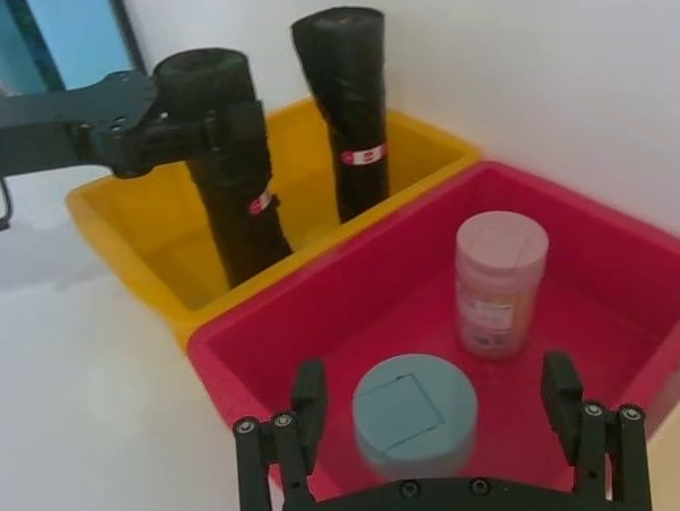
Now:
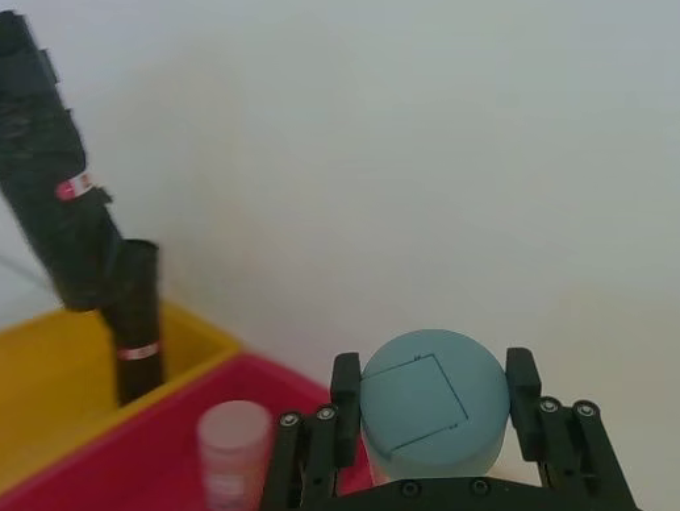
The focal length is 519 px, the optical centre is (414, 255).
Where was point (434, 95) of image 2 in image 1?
out of view
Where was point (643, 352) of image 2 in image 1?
out of view
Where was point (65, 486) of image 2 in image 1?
[304, 301]
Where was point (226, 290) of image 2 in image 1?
[461, 78]
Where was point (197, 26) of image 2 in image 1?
out of view
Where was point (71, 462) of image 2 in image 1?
[309, 274]
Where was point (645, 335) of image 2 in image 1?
out of view
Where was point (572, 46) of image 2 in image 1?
out of view
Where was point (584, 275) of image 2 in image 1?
out of view
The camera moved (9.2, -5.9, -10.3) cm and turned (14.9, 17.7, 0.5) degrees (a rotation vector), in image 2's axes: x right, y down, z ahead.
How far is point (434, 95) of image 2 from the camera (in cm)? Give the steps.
Same point in image 1: out of view, so can't triangulate
Depth ≈ 32.5 cm
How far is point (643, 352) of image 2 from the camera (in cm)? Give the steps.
Same point in image 1: out of view, so can't triangulate
Depth ≈ 31.1 cm
